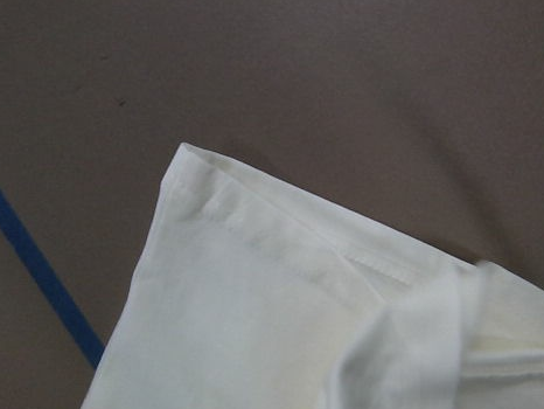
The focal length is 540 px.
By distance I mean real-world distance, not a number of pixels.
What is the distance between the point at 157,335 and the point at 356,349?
8.9cm

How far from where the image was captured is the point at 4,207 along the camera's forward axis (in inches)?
9.70

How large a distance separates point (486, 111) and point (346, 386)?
120mm

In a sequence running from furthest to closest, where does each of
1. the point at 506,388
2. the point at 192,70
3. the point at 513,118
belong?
the point at 192,70
the point at 513,118
the point at 506,388

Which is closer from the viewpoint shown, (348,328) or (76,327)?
(348,328)

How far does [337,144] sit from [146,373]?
12.7cm

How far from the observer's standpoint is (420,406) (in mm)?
187

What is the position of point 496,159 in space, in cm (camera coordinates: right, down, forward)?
(9.0, -1.8, 21.2)

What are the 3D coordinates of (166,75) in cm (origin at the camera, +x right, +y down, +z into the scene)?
(-4.5, -5.5, 23.3)

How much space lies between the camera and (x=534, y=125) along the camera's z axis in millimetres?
209

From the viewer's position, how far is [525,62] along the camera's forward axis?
209 millimetres

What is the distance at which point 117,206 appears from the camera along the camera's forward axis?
23.8 cm

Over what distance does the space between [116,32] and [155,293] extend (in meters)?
0.11

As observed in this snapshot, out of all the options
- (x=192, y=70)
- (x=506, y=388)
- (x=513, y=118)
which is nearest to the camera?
(x=506, y=388)

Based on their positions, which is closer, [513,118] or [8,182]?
[513,118]

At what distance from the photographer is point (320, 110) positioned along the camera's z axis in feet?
0.73

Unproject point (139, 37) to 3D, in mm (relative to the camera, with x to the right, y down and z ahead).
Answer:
(-57, -71, 234)

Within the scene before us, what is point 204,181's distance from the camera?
227 millimetres

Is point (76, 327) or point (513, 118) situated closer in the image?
point (513, 118)

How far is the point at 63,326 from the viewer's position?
24.3 centimetres

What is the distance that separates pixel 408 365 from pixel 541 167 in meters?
0.09

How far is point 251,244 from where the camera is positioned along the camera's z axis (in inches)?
8.85

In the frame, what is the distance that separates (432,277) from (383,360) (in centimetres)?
4.0
